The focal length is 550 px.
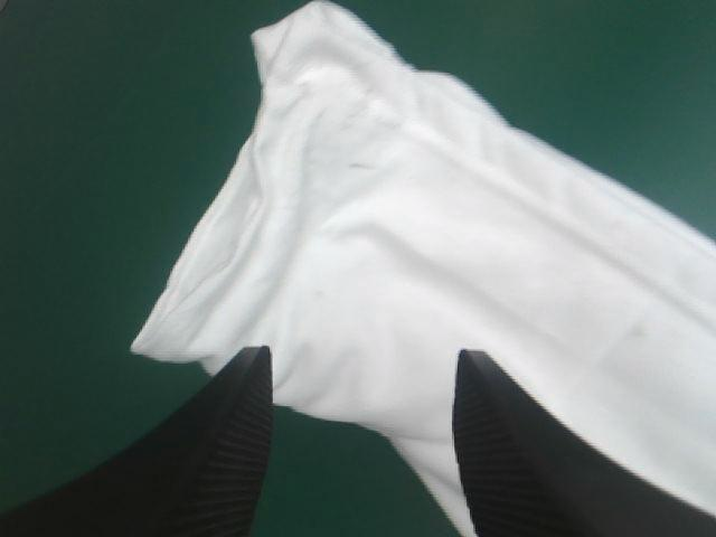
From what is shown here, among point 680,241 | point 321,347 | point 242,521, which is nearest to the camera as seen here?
point 242,521

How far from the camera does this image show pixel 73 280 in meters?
0.368

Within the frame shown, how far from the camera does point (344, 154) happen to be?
27.9 centimetres

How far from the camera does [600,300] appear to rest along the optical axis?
227 millimetres

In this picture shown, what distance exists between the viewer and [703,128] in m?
0.237

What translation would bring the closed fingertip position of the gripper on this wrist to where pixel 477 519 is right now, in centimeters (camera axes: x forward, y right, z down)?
(-1.9, 2.1, 1.9)

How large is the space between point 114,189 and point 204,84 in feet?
0.303

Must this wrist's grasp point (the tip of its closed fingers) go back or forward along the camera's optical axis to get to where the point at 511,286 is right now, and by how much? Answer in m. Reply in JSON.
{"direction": "forward", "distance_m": 0.117}

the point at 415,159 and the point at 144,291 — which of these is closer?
the point at 415,159

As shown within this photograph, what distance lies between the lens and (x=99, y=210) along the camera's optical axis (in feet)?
1.216

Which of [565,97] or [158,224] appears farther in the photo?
[158,224]

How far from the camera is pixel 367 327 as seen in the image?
25.6cm

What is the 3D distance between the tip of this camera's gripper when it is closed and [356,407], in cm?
14.0

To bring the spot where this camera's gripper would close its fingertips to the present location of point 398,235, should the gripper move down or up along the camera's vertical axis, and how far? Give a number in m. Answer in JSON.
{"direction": "up", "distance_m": 0.036}

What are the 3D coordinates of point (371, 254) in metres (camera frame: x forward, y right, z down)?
(0.259, 0.007, 0.006)

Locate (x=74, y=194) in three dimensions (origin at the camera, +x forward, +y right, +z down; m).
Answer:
(0.384, -0.195, -0.034)

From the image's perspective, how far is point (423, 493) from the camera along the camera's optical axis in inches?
9.58

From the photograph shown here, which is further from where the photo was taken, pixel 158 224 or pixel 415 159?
pixel 158 224

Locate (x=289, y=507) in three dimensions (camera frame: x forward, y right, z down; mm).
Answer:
(266, -32, 126)

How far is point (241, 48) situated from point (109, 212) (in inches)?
5.41

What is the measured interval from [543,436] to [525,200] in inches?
6.74

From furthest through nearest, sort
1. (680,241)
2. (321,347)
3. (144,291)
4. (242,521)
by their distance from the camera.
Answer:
1. (144,291)
2. (321,347)
3. (680,241)
4. (242,521)

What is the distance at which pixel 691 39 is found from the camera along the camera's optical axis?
245 millimetres

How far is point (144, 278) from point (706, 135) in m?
0.306

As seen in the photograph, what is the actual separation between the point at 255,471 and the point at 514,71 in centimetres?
23.3

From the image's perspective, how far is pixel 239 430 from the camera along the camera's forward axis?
0.310 feet

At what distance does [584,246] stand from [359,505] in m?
0.152
